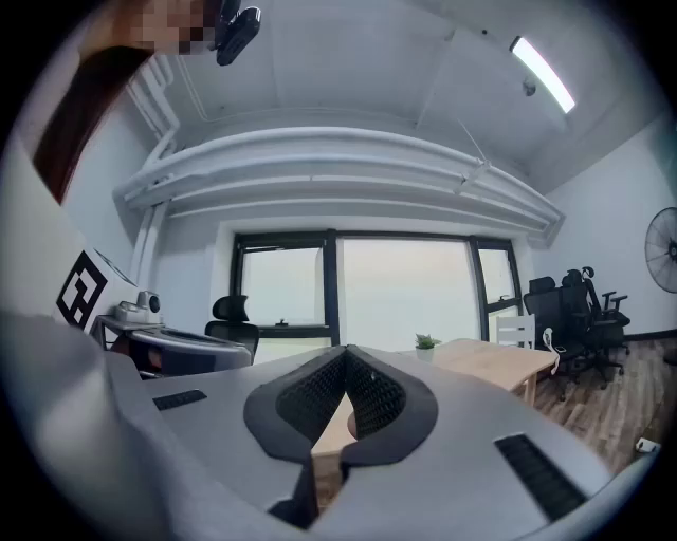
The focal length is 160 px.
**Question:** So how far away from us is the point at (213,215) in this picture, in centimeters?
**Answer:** 110.0

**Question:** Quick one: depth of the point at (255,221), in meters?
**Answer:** 1.176

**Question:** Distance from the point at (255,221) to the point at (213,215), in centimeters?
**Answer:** 41.4

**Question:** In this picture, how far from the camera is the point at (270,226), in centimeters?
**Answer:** 129.3

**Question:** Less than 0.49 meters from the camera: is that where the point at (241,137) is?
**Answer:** no

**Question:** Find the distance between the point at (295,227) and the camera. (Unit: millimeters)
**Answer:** 1358

